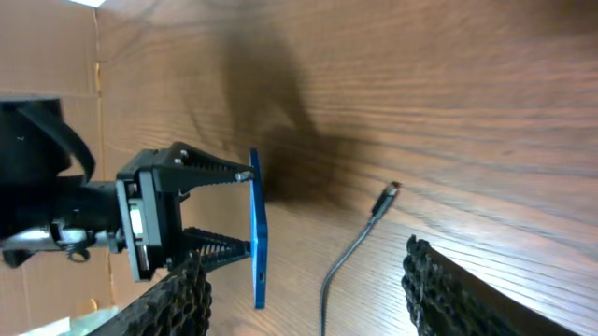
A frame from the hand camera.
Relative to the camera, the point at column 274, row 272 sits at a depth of 35 cm.
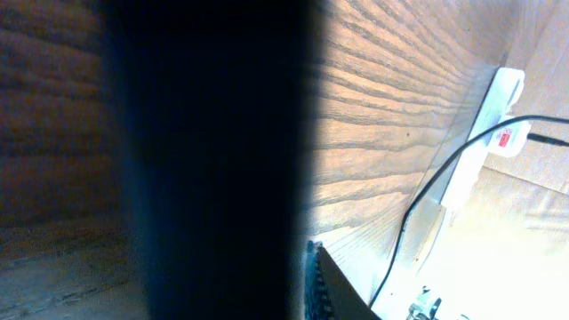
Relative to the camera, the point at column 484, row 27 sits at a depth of 24 cm.
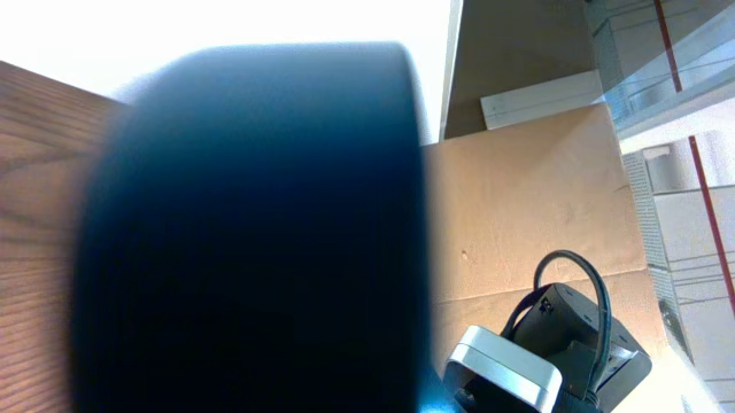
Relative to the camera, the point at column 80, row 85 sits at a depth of 35 cm.
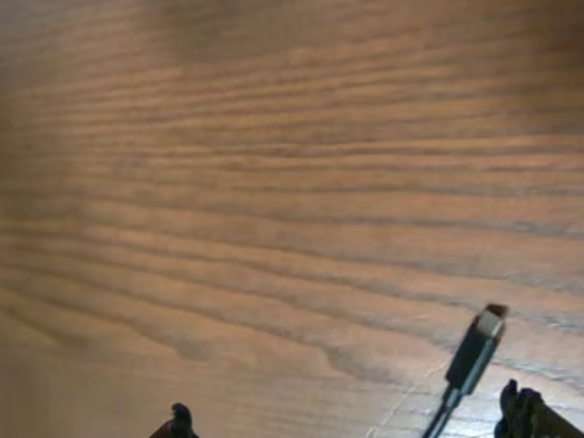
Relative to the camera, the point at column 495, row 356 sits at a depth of 19 cm.
